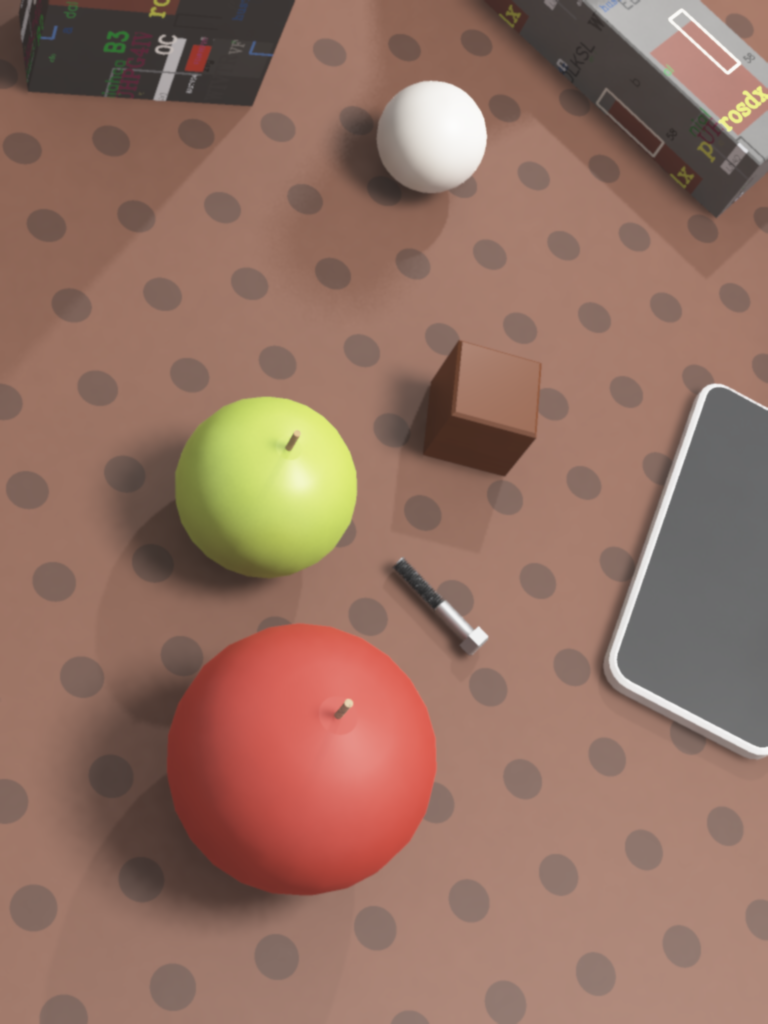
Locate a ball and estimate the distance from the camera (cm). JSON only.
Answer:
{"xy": [431, 137], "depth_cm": 69.3}

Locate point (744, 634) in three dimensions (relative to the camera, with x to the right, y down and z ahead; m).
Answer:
(0.133, 0.045, 0.672)

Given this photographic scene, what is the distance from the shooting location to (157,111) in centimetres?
70.4

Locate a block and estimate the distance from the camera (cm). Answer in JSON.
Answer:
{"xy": [482, 408], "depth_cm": 65.0}

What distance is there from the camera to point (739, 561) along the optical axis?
0.69 metres

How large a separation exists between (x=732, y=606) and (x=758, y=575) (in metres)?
0.02

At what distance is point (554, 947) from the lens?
0.60 meters

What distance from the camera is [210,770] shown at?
1.734 feet

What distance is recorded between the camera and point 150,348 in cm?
65.5

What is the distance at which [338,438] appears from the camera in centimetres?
60.6

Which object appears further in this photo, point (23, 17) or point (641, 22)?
point (641, 22)

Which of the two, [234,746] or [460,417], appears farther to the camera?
[460,417]

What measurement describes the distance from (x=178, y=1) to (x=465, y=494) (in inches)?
8.11

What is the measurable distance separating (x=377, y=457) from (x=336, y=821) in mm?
178

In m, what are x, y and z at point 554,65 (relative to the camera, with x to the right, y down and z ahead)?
(0.073, -0.191, 0.782)

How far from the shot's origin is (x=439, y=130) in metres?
0.69

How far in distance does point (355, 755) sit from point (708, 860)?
0.17 metres

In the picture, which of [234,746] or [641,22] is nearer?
[234,746]

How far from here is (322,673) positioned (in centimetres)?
53.6
